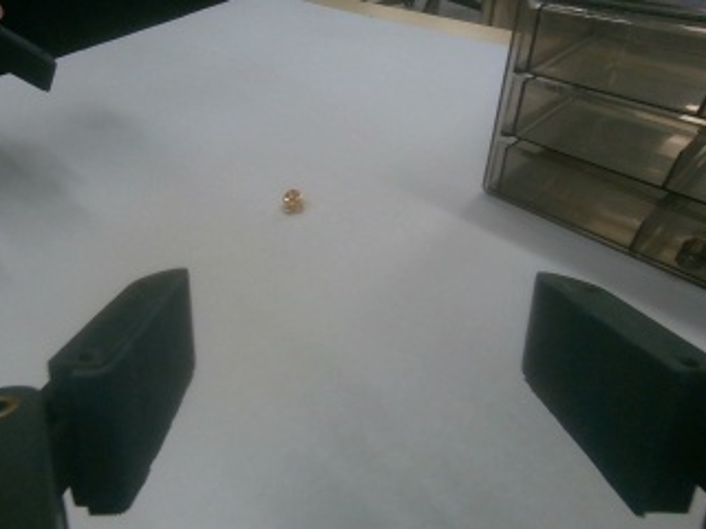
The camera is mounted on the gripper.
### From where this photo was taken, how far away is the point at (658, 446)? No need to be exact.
About 3 in from the camera.

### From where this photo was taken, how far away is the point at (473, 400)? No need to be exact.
About 7 in from the camera.

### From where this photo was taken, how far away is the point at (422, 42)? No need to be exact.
About 18 in from the camera.

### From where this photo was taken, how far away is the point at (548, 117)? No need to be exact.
About 9 in from the camera.

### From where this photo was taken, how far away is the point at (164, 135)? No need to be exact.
About 14 in from the camera.

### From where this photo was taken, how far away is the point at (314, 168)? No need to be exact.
About 12 in from the camera.

